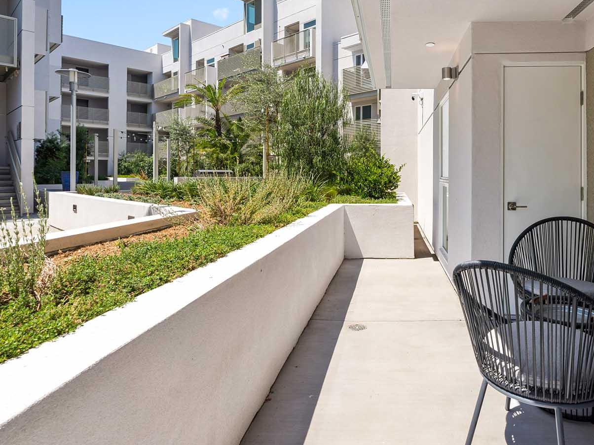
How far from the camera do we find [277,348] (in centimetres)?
333

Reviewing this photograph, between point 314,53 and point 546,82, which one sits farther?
point 314,53

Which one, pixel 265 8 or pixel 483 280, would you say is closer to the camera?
pixel 483 280

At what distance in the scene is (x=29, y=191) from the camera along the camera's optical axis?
12.6 m

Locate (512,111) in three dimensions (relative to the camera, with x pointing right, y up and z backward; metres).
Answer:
(1.95, 1.00, -4.04)

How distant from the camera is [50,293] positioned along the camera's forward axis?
93.0 inches

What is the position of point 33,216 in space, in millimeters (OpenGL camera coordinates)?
(-5865, 246, -12171)

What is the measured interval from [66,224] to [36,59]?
555 centimetres

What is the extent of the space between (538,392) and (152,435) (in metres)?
1.53

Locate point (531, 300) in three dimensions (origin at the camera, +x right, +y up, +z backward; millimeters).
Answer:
(1070, -352, -2114)

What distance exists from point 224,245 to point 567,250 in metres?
2.70

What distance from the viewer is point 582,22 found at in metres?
3.84

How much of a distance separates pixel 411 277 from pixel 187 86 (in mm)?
12928

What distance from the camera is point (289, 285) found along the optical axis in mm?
3665

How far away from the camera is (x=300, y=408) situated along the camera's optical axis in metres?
2.93

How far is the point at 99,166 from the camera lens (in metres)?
23.6

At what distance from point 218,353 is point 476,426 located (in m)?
1.35

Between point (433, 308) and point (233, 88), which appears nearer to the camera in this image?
point (433, 308)

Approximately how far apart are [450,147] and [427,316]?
7.20 ft

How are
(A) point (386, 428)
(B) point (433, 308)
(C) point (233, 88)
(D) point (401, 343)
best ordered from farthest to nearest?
(C) point (233, 88) → (B) point (433, 308) → (D) point (401, 343) → (A) point (386, 428)

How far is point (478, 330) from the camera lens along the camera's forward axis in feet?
7.26

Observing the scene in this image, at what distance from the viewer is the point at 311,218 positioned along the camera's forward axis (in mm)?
5158

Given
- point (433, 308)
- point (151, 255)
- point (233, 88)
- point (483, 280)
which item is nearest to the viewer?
point (483, 280)
